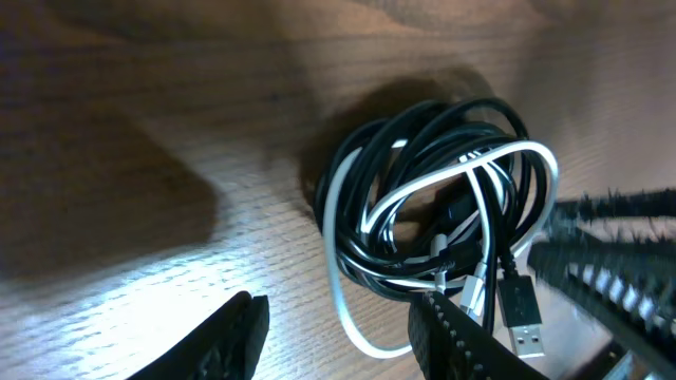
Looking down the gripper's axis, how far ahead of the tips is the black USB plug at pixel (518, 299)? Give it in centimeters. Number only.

3.1

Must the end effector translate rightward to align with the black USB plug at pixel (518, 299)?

yes

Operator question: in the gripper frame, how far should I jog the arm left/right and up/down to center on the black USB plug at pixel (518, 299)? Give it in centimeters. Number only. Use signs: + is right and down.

7.1, 2.5

